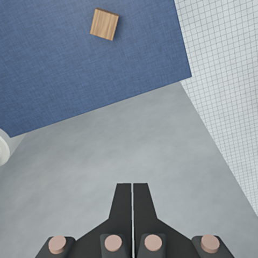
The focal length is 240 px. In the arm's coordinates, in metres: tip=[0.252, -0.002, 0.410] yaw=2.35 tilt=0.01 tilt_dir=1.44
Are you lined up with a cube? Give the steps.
Cube: pixel (103, 24)
Where the gripper would land: (128, 43)
Gap right in the picture ≈ -0.033 m
Gap up in the picture ≈ 0.034 m
Picture right, in the arm's axes = (cos(yaw), sin(yaw)) = (cos(2.35), sin(2.35)) = (-0.703, 0.711)
Picture up, in the arm's axes = (-sin(yaw), cos(yaw)) = (-0.711, -0.703)
Move = gap right * picture right + gap up * picture up = -0.033 * (-0.703, 0.711) + 0.034 * (-0.711, -0.703) = (-0.001, -0.047) m
New position = tip + move = (0.252, -0.002) + (-0.001, -0.047) = (0.251, -0.049) m
Length of the move = sqrt((-0.001)^2 + (-0.047)^2) = 0.047 m
Lined up (within 0.02 m)? 0.047 >= 0.02, so no
